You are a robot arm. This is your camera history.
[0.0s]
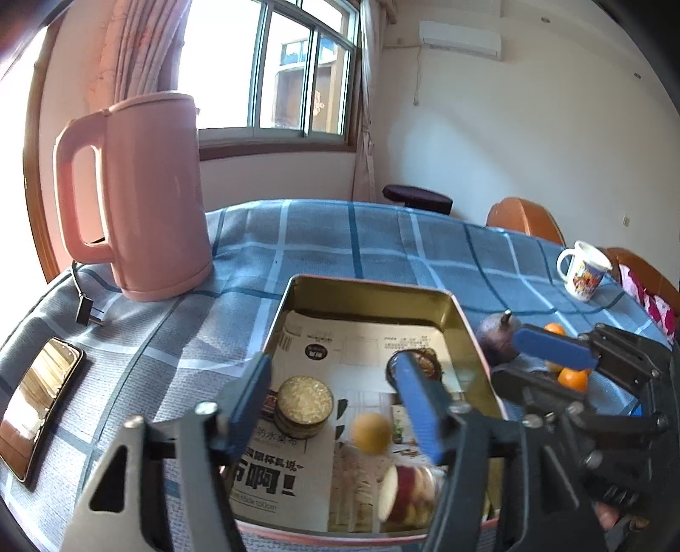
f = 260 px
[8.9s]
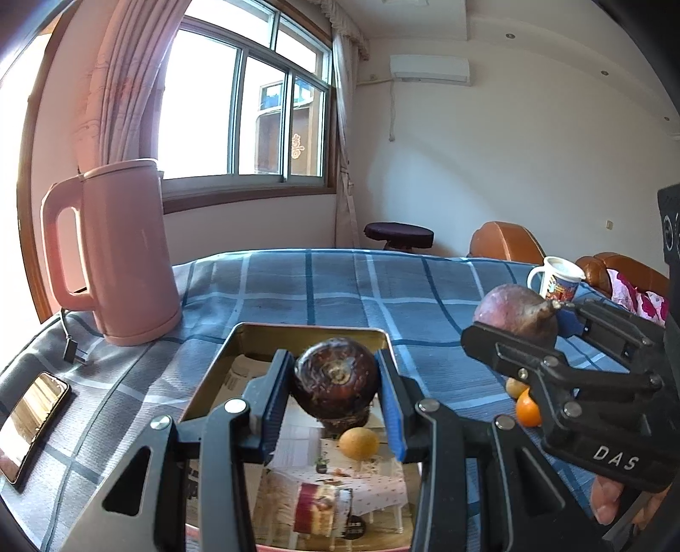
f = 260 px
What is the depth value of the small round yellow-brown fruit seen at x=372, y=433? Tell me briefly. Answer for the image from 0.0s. Somewhere near 0.13 m.
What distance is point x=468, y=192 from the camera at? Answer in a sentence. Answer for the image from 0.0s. I'd say 2.11 m.
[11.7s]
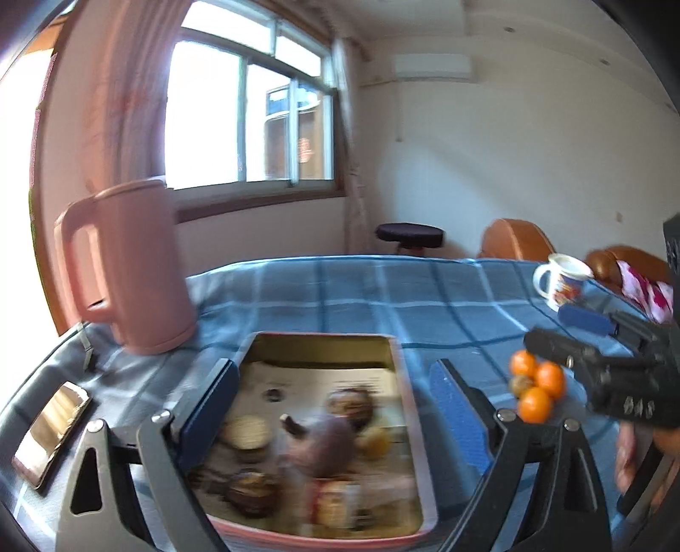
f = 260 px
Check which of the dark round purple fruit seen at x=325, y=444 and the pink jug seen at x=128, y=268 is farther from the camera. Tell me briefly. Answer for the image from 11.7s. The pink jug, I'd say.
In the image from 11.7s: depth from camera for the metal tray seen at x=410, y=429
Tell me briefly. Maybe 0.15 m.
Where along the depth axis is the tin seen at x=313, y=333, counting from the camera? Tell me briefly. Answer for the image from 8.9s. Roughly 0.25 m from the viewpoint.
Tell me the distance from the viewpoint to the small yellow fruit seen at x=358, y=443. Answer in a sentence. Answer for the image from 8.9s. I'd estimate 0.15 m.
